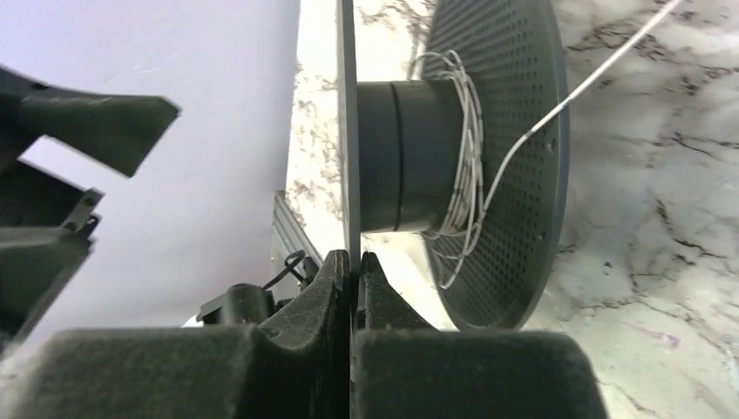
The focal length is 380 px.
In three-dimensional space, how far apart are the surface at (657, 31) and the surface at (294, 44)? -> ~53.5 centimeters
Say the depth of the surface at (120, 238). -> ~61.8 centimeters
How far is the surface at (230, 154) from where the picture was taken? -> ~63.2 centimeters
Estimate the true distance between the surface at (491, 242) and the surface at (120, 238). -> ~65.2 centimeters
